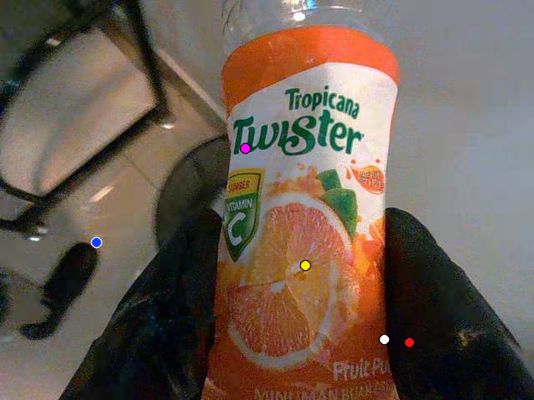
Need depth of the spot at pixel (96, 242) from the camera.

About 666 millimeters

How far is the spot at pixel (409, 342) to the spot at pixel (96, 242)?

About 701 millimeters

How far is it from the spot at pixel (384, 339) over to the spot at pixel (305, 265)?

About 25 millimeters

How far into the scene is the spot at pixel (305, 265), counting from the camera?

About 72 millimeters

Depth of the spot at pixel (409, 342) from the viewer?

About 68 millimeters

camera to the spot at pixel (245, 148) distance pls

About 83 millimeters

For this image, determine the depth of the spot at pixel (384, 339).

About 75 millimeters

